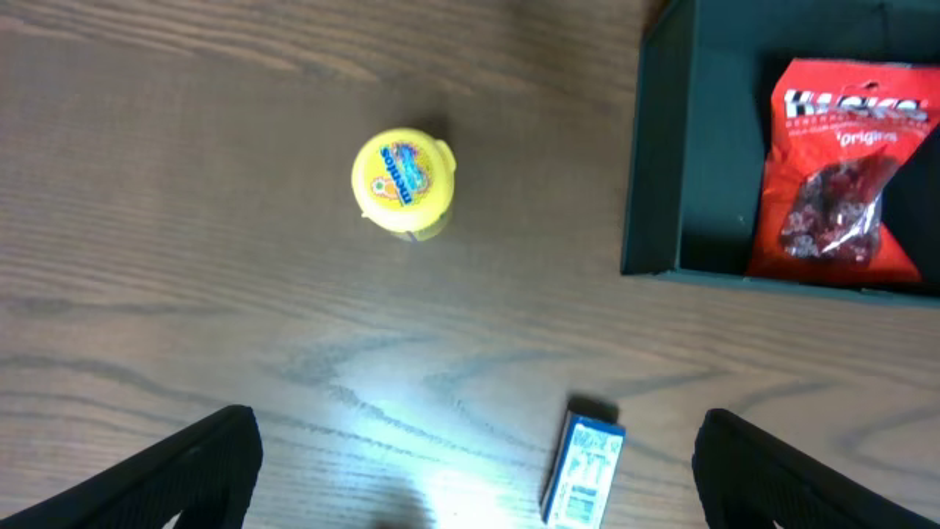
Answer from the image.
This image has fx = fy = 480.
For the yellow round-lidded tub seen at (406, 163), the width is 5.6 cm.
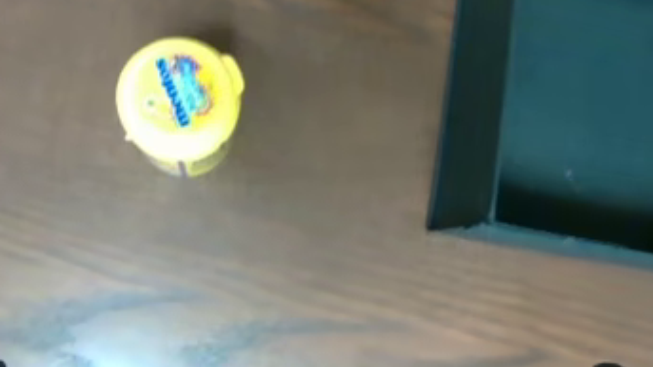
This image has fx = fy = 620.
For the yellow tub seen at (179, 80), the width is 5.6 cm.
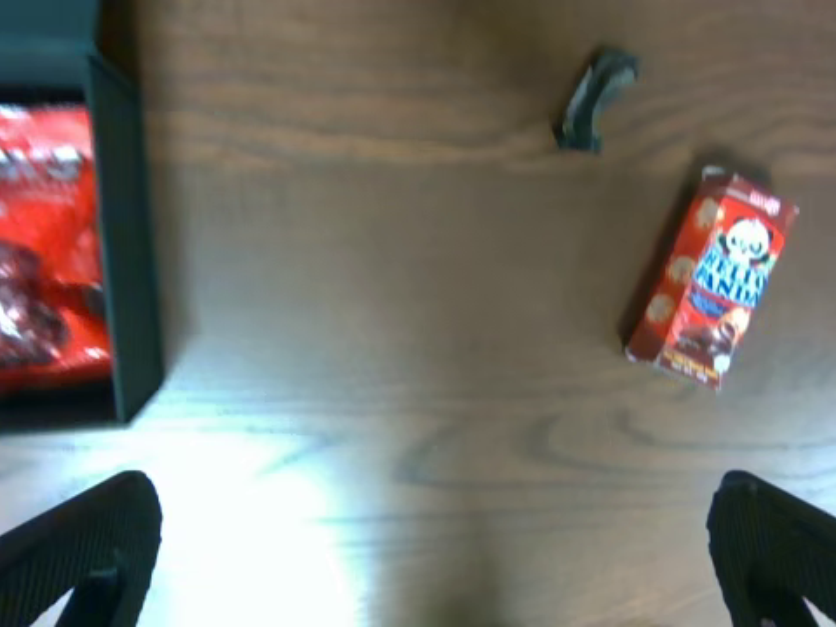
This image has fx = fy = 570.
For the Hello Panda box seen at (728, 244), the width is 6.8 cm.
